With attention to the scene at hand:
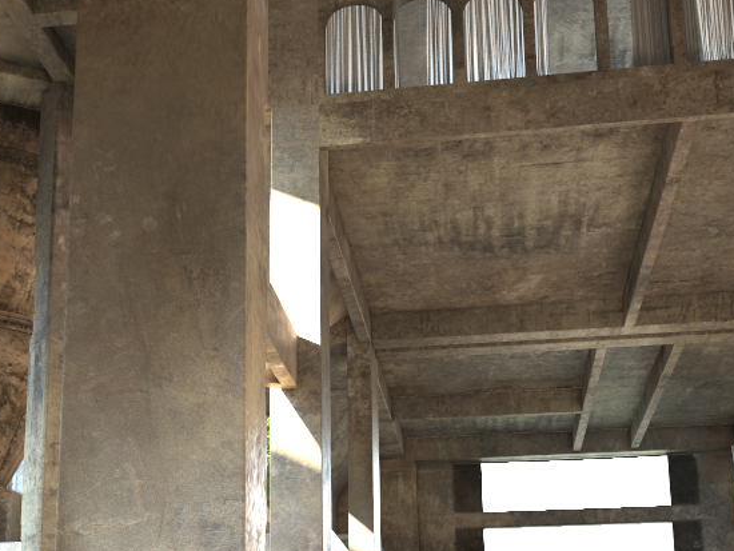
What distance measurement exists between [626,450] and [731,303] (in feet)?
30.2

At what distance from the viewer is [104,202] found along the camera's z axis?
718cm

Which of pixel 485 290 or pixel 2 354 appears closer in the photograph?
pixel 2 354

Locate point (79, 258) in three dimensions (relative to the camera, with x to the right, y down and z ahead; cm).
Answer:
(-171, -10, 706)

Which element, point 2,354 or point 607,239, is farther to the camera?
point 607,239

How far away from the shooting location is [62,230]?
8.43 metres

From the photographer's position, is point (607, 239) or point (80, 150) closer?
point (80, 150)

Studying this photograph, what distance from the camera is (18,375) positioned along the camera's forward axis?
9412mm

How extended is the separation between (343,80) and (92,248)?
8974 mm

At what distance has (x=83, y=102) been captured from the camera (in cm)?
745

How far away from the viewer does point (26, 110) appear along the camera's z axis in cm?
925

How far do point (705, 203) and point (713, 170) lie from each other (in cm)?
106

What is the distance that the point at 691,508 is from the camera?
29142mm

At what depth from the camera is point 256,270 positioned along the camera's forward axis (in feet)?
23.7

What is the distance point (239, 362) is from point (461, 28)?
9.54 m

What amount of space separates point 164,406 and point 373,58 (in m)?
9.80

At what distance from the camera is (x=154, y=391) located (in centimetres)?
668

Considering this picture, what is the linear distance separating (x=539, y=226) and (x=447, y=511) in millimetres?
13076

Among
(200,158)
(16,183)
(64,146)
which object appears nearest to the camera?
(200,158)

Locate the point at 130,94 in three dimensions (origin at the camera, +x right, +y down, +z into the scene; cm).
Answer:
(-145, -109, 743)

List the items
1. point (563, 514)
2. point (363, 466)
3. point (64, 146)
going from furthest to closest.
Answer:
point (563, 514), point (363, 466), point (64, 146)

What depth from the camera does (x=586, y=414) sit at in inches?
1043

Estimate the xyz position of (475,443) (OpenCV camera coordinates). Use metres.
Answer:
(2.81, 4.30, 30.06)
